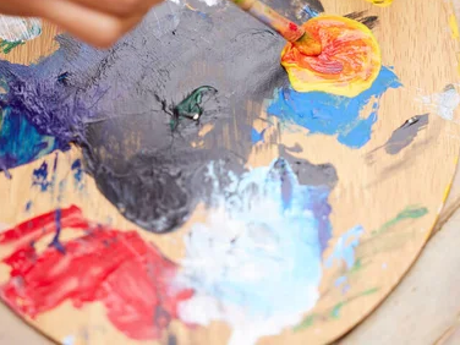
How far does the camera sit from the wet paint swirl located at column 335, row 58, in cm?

about 54.0 cm

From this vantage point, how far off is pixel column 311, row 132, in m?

about 0.522 m

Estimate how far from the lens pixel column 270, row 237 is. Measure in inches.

about 19.8 in

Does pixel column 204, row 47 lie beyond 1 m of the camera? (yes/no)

no

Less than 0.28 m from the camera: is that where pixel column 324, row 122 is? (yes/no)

no

